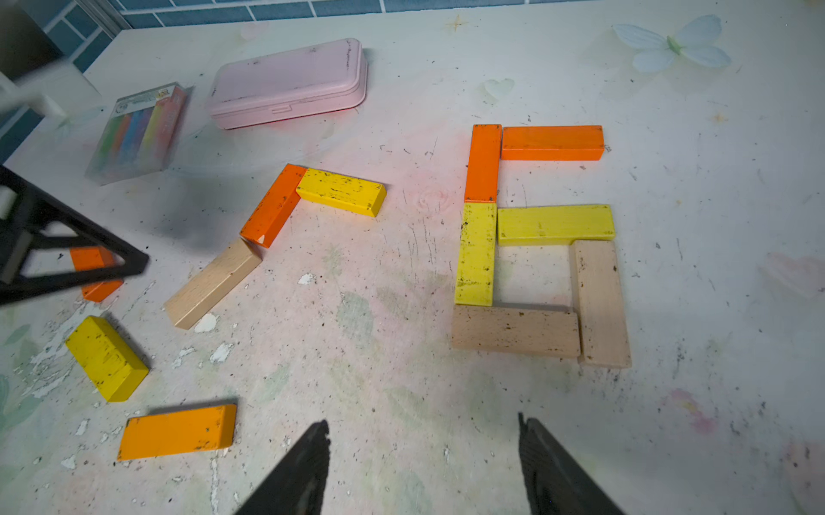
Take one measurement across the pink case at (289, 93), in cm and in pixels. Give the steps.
Real size ≈ 8.5 cm
Edges: (281, 52), (294, 118)
Size in pixels = sqrt((294 - 281)^2 + (118 - 52)^2) = 67 px
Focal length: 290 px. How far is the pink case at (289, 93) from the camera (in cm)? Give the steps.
Depth = focal length * real size / size in pixels = 290 * 8.5 / 67 = 36.8 cm
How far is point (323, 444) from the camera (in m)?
0.089
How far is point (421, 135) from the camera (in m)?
0.322
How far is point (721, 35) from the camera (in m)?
0.309
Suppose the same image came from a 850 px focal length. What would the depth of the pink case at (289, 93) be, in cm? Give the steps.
Depth = focal length * real size / size in pixels = 850 * 8.5 / 67 = 107.8 cm
